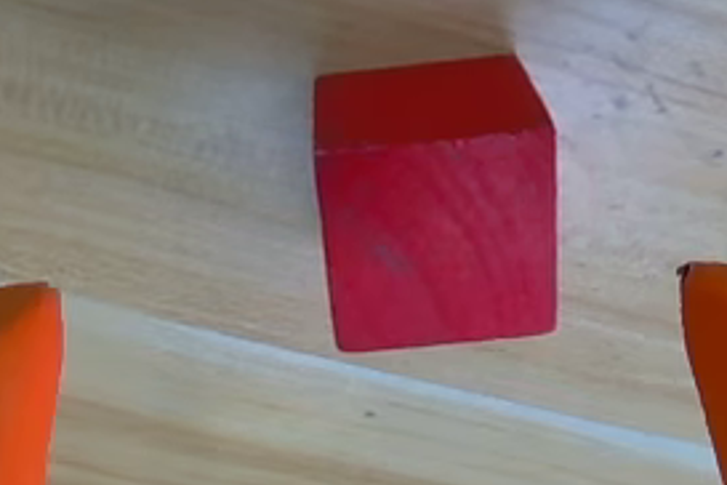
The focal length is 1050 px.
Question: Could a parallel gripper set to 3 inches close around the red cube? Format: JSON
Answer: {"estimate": true}

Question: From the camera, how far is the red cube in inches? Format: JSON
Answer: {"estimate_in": 7}

